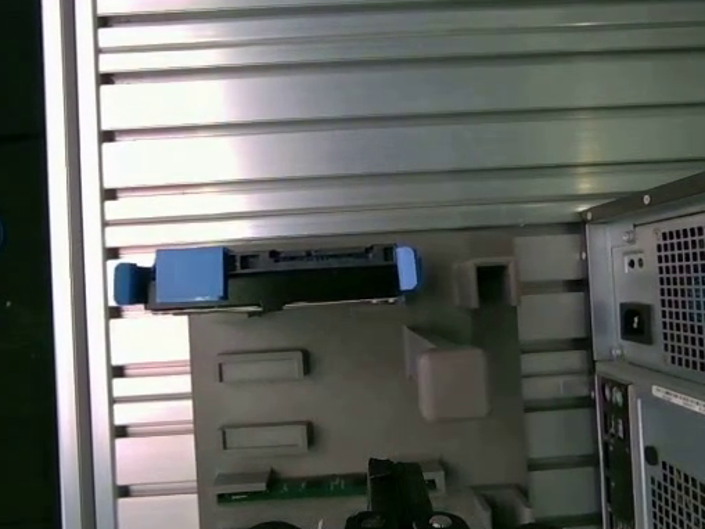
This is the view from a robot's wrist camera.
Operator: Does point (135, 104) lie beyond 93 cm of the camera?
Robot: No
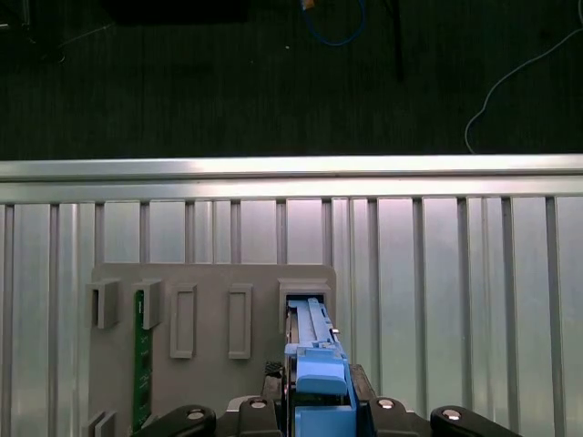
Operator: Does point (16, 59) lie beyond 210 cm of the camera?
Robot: No
